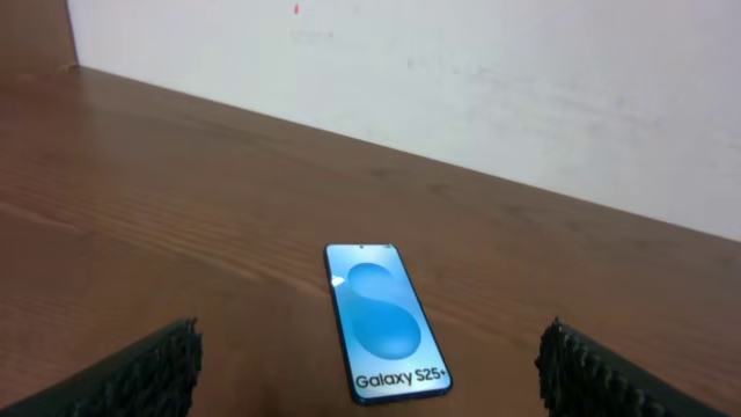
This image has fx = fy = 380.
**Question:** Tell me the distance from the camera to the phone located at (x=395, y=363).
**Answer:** around 271 millimeters

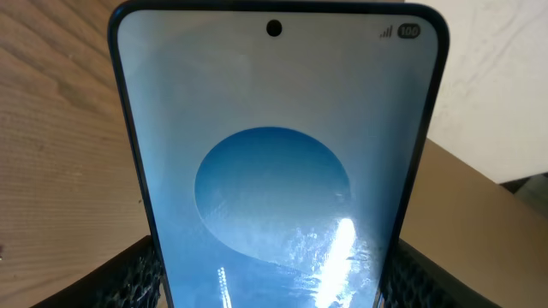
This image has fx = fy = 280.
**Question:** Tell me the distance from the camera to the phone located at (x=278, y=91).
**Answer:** around 67 millimeters

